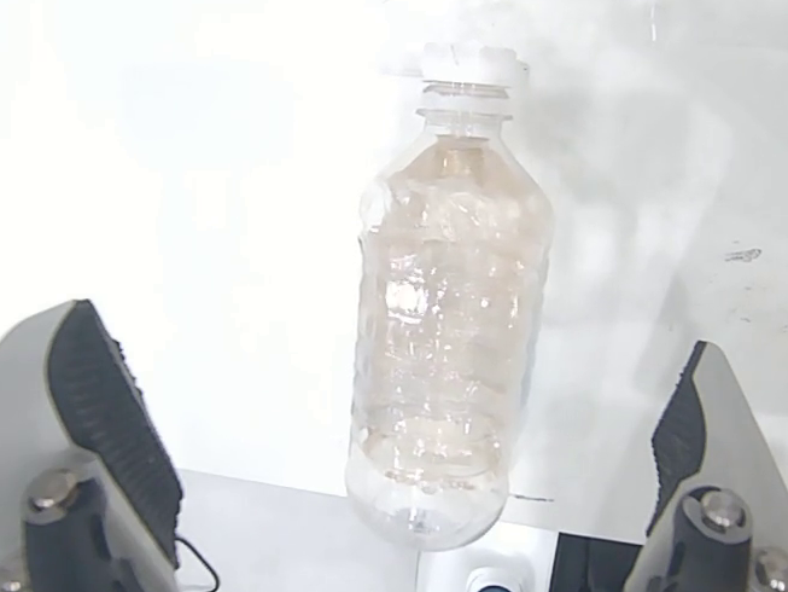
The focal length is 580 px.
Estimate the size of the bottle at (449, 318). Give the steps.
Real size ≈ 17.9 cm
Edge pixels: (436, 548), (466, 47)
Size in pixels = sqrt((466 - 436)^2 + (548 - 47)^2) = 502 px
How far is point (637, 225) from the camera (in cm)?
22.7
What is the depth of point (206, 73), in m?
0.230
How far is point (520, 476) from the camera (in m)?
0.277
